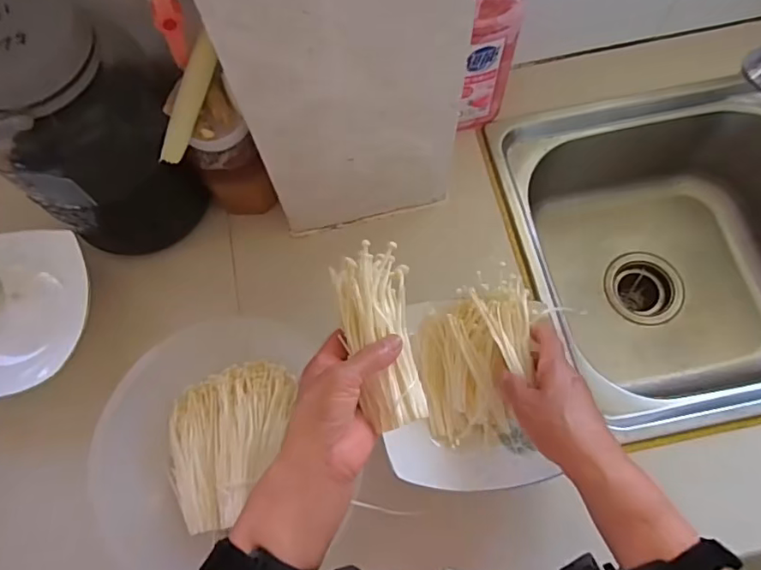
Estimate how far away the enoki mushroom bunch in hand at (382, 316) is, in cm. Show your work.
Edges: (363, 240), (400, 427)
True span ~ 15.5 cm
Span in the image = sqrt((400 - 363)**2 + (427 - 240)**2) = 191 px
Focal length ~ 540 px
Depth = focal length * true span / span in the image = 540 * 15.5 / 191 = 43.8 cm
